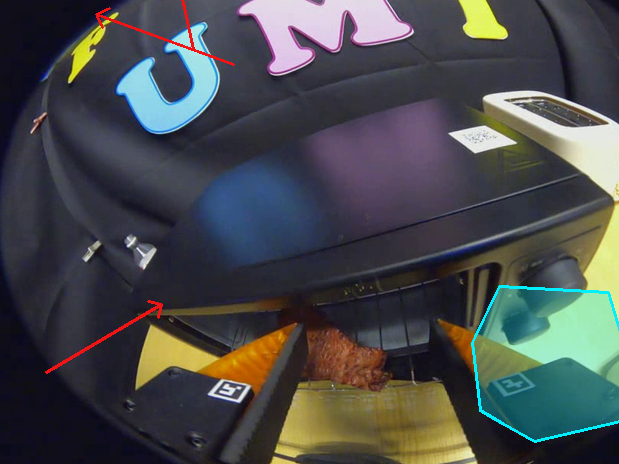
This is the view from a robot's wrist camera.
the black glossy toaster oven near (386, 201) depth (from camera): 11 centimetres.
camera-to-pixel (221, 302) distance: 11 centimetres.
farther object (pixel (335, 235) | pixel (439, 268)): Pixel (335, 235).
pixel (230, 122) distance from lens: 55 centimetres.
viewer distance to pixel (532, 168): 8 centimetres.
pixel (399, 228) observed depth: 9 centimetres.
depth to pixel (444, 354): 10 centimetres.
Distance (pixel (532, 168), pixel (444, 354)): 11 centimetres.
